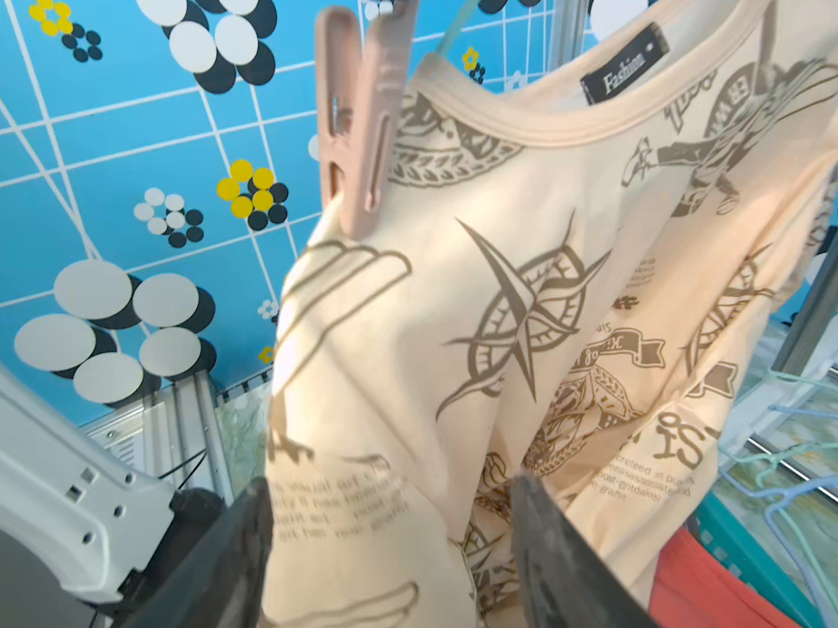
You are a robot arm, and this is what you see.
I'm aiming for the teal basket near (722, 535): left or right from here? Right, judging by the image.
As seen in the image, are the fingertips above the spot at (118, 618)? Yes.
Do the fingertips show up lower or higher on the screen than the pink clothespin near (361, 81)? In the image, the fingertips appear lower than the pink clothespin near (361, 81).
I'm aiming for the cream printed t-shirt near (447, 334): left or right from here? Right, judging by the image.
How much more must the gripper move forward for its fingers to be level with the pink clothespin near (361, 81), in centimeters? I'd say 6.4 cm.
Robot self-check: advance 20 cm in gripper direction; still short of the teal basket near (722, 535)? No.
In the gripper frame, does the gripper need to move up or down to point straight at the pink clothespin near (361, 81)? You'd move up.
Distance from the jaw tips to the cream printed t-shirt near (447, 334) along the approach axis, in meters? 0.069 m ahead.
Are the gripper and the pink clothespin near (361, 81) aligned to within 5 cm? No.
